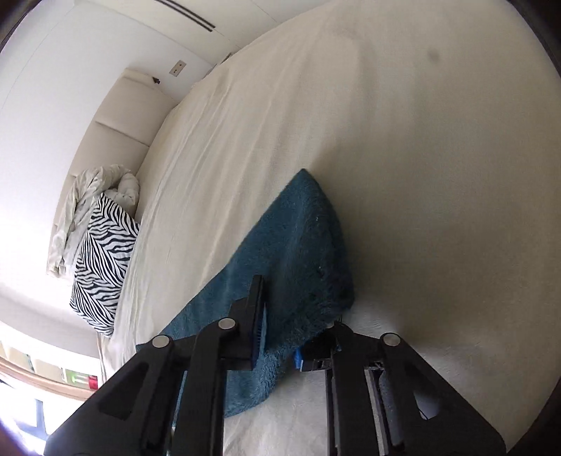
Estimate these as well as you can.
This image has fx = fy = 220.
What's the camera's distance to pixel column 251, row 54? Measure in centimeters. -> 41.6 centimeters
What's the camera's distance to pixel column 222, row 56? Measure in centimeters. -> 143.4 centimeters
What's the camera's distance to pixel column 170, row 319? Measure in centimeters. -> 23.8 centimeters
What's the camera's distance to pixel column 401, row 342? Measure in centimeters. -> 6.6 centimeters
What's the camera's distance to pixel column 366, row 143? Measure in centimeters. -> 14.0 centimeters
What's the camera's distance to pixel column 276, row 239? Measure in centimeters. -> 14.5 centimeters
